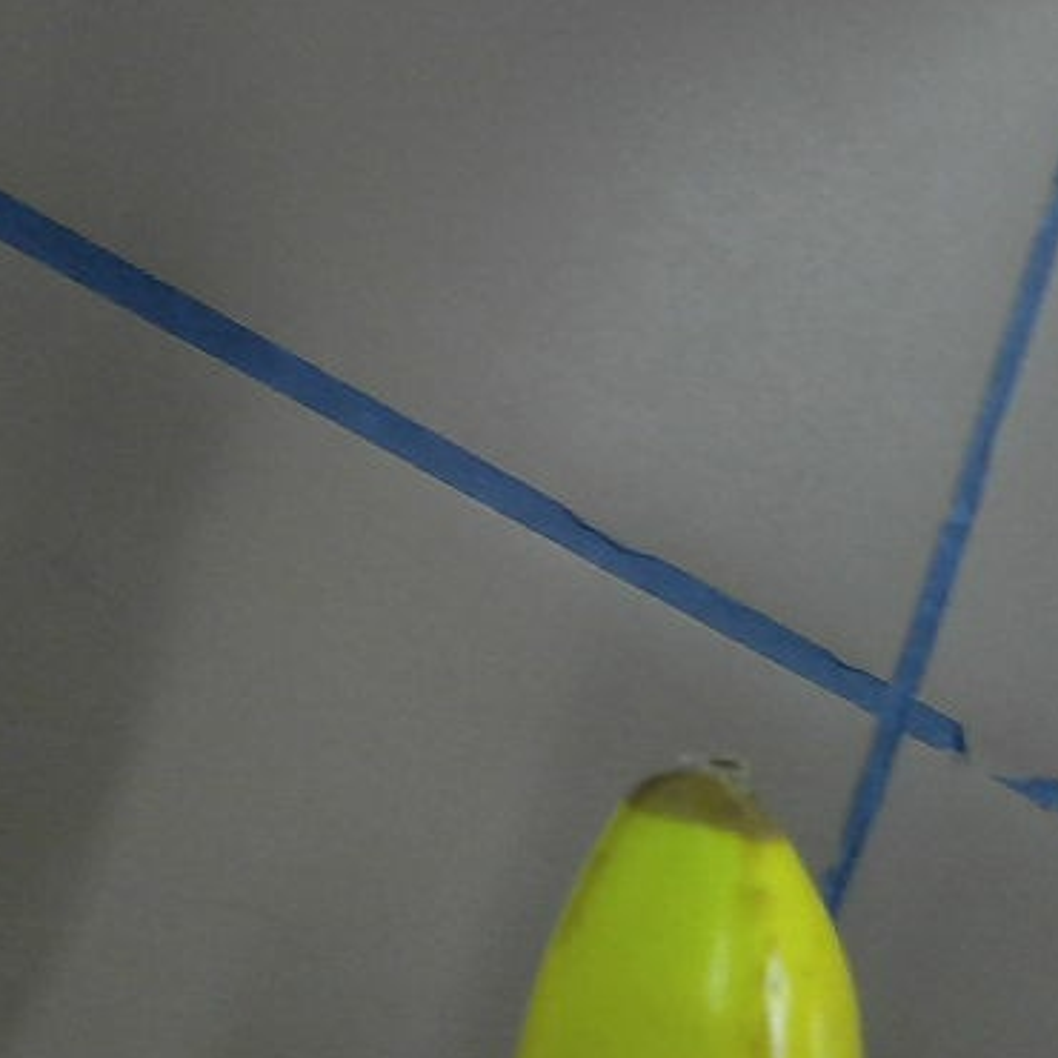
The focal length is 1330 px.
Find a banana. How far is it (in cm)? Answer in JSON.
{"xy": [690, 1036], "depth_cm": 14.3}
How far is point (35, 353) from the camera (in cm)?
29.6
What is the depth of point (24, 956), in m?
0.28
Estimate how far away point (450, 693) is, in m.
0.33
